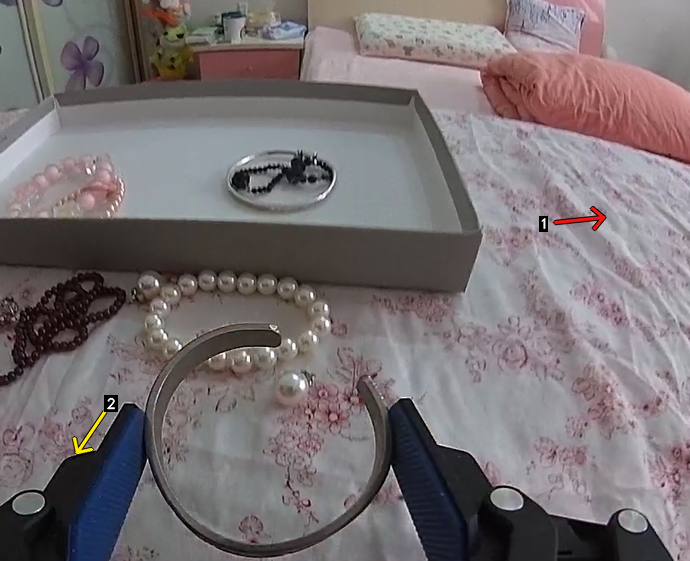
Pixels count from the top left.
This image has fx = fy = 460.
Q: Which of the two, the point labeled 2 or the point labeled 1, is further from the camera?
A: I think the point labeled 1.
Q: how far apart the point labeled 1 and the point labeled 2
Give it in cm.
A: Estimated: 34.3 cm.
